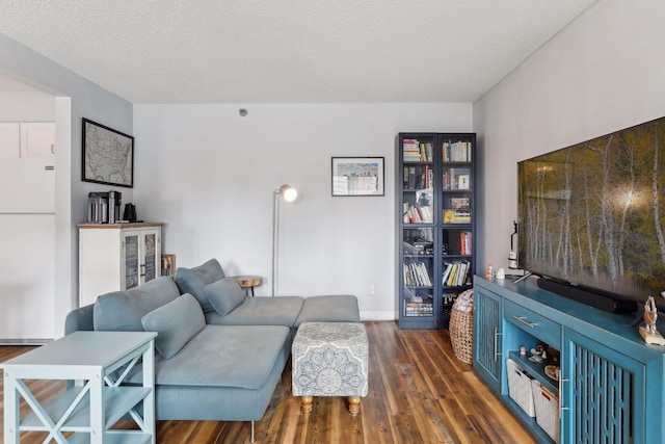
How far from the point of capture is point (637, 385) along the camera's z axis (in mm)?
1130

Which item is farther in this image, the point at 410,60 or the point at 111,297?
the point at 410,60

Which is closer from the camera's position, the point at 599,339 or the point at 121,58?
the point at 599,339

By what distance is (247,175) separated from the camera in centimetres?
376

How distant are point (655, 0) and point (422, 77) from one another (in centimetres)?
166

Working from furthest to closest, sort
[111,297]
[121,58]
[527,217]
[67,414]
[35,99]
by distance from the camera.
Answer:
[35,99]
[121,58]
[527,217]
[111,297]
[67,414]

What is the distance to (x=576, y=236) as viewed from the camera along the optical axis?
1.74 m

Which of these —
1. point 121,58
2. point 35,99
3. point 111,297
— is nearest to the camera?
point 111,297

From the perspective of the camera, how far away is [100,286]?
2.88m

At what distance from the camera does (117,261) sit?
2.86 metres

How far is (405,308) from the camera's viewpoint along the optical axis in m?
3.51

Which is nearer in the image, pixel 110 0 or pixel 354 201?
pixel 110 0

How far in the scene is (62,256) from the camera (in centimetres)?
285

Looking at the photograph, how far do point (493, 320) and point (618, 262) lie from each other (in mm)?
907

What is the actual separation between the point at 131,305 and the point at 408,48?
271cm

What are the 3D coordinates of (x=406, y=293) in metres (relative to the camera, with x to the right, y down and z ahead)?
(0.86, 0.83, 3.55)

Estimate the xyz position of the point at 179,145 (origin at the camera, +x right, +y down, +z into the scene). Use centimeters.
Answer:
(-189, -95, 376)

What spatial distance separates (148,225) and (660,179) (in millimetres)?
3944

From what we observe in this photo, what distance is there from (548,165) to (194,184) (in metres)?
3.58

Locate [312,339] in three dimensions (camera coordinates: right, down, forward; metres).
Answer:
(-0.13, 0.76, 1.98)

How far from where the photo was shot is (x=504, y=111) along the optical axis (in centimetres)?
301

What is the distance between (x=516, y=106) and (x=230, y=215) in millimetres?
3255

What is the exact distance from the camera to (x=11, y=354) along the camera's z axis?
113 inches
